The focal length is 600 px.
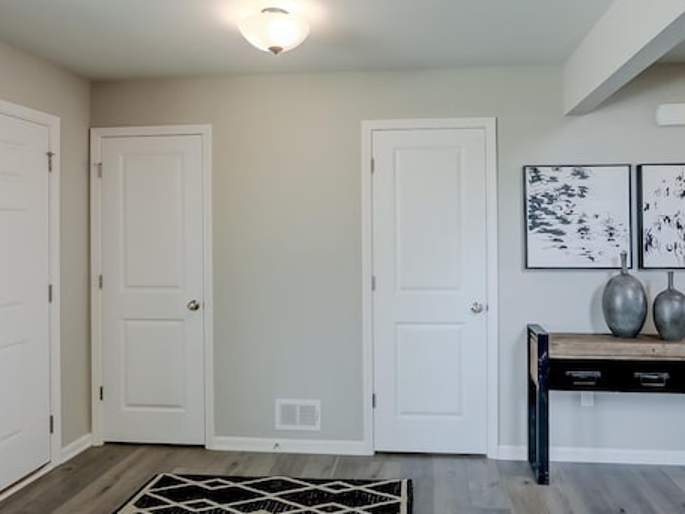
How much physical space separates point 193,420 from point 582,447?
242 cm

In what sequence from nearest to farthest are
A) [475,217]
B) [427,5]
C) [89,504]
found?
1. [427,5]
2. [89,504]
3. [475,217]

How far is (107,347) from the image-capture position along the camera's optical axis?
3966mm

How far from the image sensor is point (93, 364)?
3.97 metres

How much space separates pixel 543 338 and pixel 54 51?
310 centimetres

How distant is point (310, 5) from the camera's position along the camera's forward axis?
2633mm

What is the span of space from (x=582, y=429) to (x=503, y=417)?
46cm

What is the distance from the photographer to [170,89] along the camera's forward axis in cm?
386

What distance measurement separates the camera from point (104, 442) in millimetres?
3996

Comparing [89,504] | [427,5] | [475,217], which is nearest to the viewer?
[427,5]

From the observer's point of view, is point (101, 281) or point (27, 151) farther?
point (101, 281)

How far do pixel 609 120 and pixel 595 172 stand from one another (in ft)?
1.05

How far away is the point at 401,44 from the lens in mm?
3173

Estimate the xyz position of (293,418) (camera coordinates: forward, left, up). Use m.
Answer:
(3.86, 0.31, -1.02)

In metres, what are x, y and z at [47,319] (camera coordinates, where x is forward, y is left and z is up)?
(3.56, 1.74, -0.36)

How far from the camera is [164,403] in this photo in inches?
155

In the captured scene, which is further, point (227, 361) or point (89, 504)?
point (227, 361)

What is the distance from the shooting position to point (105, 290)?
3949 millimetres

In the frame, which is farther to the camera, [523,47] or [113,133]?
[113,133]

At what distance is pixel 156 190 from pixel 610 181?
281 cm

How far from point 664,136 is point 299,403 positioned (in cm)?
274

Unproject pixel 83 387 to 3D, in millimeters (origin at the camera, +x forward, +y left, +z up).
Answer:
(3914, 1670, -835)

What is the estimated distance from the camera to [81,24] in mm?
2873
